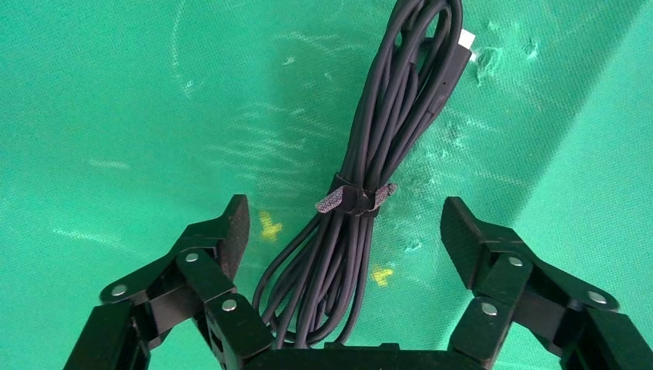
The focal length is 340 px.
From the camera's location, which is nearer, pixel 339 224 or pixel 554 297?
pixel 554 297

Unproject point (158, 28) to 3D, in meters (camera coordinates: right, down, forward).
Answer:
(-0.089, -0.084, 0.175)

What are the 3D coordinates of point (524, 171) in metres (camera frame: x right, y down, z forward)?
(0.113, -0.010, 0.192)

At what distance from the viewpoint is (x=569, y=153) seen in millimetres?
190

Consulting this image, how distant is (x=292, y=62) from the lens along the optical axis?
179mm

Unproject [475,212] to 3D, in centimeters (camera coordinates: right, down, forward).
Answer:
(8.7, 1.4, 19.6)

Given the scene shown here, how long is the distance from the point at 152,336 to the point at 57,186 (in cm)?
14.2

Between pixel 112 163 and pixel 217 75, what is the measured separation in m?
0.079

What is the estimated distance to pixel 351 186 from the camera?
15.4 centimetres

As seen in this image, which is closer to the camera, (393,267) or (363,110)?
(363,110)

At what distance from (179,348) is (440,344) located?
0.168 metres

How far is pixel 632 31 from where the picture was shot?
177 millimetres

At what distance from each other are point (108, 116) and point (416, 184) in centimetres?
17.6

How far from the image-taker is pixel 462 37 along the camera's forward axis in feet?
0.563

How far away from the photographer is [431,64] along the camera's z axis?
152mm

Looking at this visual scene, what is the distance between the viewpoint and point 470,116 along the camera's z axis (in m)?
0.185

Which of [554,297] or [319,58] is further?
[319,58]

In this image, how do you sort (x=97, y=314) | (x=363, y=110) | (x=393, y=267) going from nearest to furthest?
1. (x=97, y=314)
2. (x=363, y=110)
3. (x=393, y=267)

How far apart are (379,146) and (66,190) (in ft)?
0.589

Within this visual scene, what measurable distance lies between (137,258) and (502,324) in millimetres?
197

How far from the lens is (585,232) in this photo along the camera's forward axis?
0.654ft

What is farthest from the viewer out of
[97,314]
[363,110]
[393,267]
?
[393,267]

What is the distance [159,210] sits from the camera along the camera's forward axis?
0.194 metres
